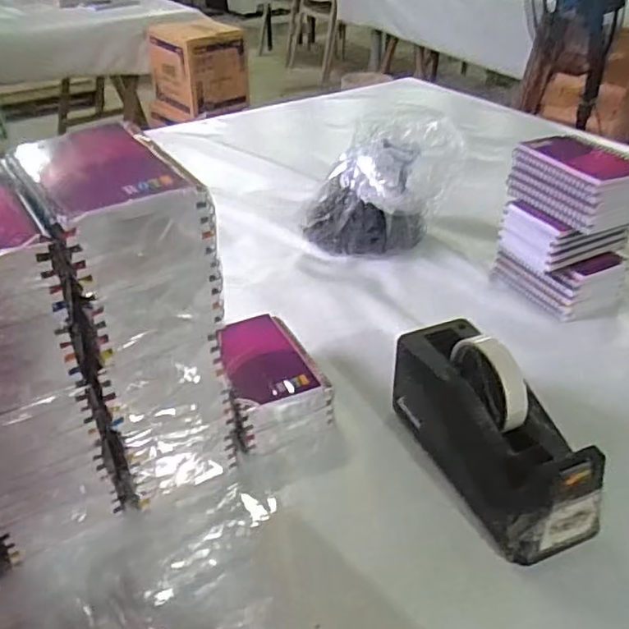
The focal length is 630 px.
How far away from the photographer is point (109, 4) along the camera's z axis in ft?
7.796

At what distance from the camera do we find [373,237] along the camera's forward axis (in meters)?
0.836

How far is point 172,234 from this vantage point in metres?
0.391

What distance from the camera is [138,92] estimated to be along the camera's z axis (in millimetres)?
2425

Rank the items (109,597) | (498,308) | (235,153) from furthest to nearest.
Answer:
(235,153)
(498,308)
(109,597)

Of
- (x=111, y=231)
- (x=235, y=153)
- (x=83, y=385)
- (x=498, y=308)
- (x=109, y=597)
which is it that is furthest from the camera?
(x=235, y=153)

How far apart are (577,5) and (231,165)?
152.2 cm

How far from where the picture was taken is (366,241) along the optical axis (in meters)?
0.842

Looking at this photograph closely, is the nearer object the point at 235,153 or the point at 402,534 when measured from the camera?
the point at 402,534

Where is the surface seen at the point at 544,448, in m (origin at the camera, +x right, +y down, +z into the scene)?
(0.172, 0.100, 0.470)

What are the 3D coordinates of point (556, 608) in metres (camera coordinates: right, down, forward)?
(0.173, 0.211, 0.450)

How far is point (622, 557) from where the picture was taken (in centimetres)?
46.8

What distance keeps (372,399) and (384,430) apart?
45 millimetres

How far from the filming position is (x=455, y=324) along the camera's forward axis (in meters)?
0.585

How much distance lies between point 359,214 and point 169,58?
1.800 metres

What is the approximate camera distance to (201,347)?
45.8 centimetres

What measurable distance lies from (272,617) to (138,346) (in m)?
0.218

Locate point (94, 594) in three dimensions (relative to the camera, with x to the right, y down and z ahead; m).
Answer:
(-0.163, 0.208, 0.466)

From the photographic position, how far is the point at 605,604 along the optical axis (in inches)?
17.65

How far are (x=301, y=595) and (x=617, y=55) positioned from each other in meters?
2.282

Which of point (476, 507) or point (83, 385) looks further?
point (476, 507)

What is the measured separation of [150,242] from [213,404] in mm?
164

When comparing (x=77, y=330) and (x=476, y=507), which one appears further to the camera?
(x=476, y=507)
